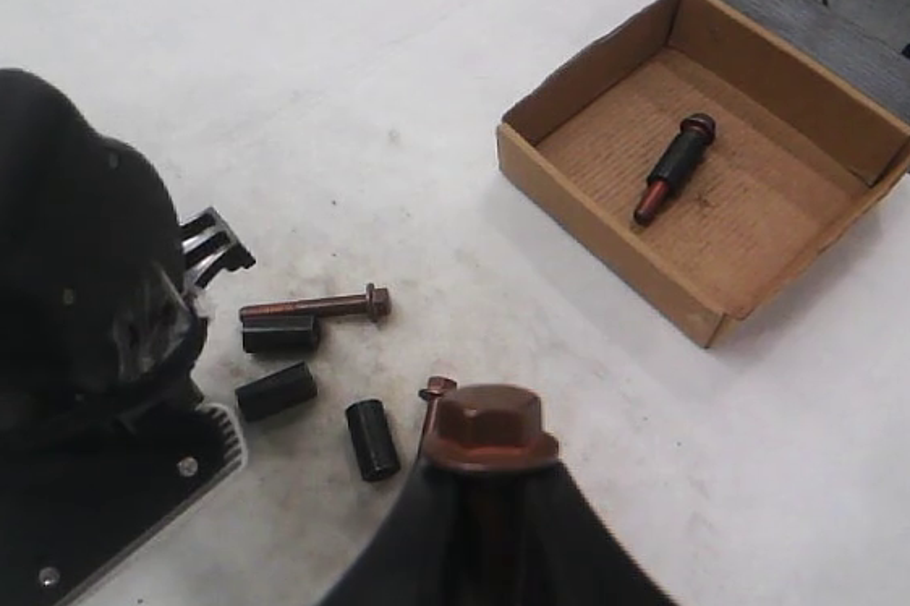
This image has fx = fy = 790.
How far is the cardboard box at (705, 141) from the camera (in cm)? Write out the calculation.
Real size: about 15.9 cm
Opposite edges: (603, 259), (791, 45)
Size in the image = sqrt((791 - 603)^2 + (259 - 45)^2) = 285 px
Depth = focal length * real size / size in the image = 790 * 15.9 / 285 = 44.1 cm
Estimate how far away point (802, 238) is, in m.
0.42
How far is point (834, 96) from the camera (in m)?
0.43
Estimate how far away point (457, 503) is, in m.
0.10
